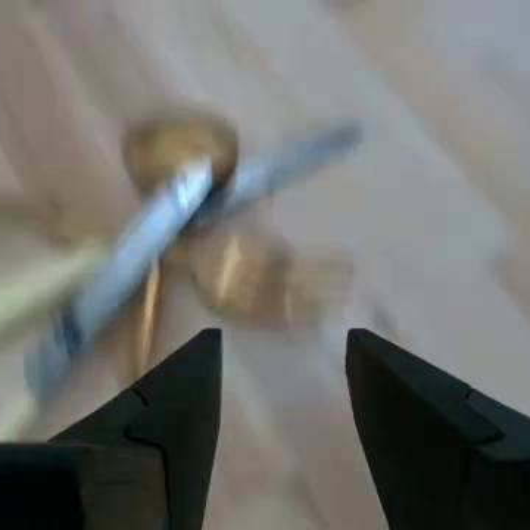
The estimate for the length of the blade near x=152, y=230 is 0.11 meters.
